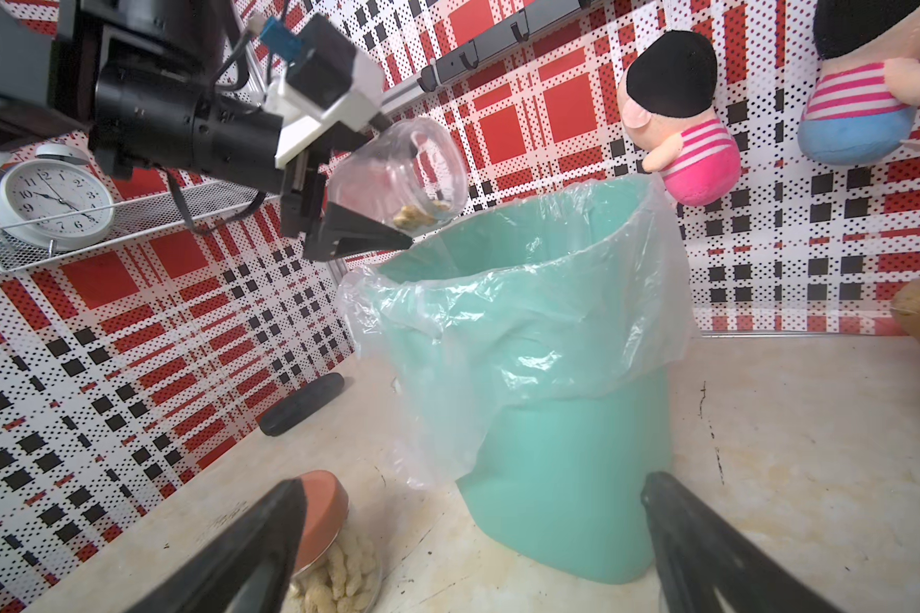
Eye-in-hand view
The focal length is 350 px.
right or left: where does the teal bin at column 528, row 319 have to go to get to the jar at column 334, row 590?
left
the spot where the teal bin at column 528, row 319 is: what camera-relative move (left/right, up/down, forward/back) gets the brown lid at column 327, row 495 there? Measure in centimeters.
right 15.3 centimetres, up 14.3 centimetres, back 10.8 centimetres
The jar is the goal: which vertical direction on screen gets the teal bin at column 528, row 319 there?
down
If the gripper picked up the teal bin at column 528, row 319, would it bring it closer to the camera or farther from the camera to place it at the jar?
farther
